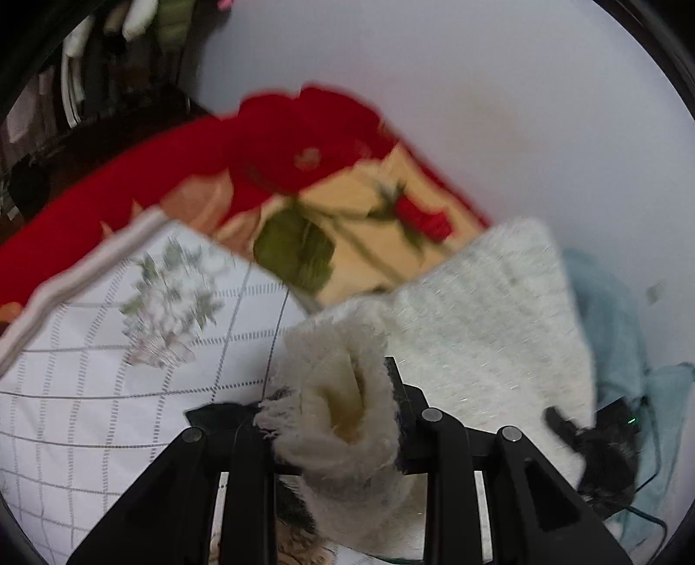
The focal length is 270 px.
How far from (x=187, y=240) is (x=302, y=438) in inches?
11.52

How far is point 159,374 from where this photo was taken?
20.8 centimetres

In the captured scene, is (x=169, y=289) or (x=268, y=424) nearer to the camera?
(x=268, y=424)

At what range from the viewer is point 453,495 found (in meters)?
0.043

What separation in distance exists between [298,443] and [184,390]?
0.687 ft

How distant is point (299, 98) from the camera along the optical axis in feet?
1.740

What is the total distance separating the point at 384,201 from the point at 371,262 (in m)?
0.160

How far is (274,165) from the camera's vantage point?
397mm

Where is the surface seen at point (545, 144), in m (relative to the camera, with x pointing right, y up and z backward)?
(0.522, 0.394, -0.470)

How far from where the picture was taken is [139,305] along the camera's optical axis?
223 millimetres

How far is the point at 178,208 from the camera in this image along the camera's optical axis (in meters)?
0.282

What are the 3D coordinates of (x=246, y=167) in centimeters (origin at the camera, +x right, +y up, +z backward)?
(-16.1, 20.2, -36.5)

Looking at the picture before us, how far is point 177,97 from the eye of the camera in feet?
2.872

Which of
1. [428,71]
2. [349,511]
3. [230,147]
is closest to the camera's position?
[349,511]

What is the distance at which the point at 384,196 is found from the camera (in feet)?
1.648

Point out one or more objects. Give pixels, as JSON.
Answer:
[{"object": "cream fuzzy knit sweater", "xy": [486, 321]}, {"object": "teal cloth", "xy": [617, 314]}, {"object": "white grid-pattern bedspread", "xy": [108, 381]}]

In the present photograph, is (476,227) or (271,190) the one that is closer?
(271,190)

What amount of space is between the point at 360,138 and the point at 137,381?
63.8cm
